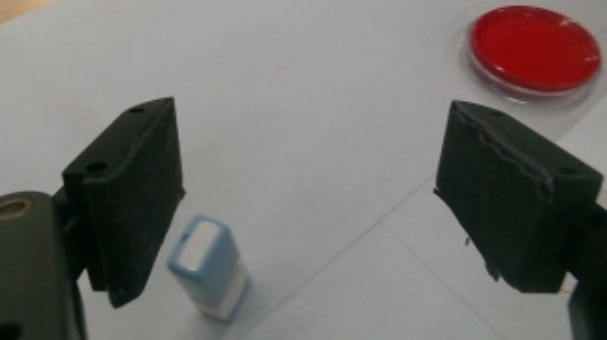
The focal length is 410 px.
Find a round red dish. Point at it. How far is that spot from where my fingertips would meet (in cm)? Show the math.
Where the fingertips would meet: pixel (301, 147), depth ≈ 10.8 cm
Round red dish: pixel (534, 47), depth ≈ 25.4 cm
Ahead = object depth - fingertip depth = 25.4 - 10.8 = 14.6 cm
Right of the fingertips ≈ 15.3 cm
Down from the fingertips ≈ -6.9 cm
Distance = sqrt(ahead^2 + right^2 + down^2) = sqrt(14.6^2 + 15.3^2 + (-6.9)^2) = 22.2 cm
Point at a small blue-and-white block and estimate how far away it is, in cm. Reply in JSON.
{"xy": [207, 267], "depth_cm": 13.5}
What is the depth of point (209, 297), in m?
0.15
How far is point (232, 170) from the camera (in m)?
0.23
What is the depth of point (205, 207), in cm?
21.2
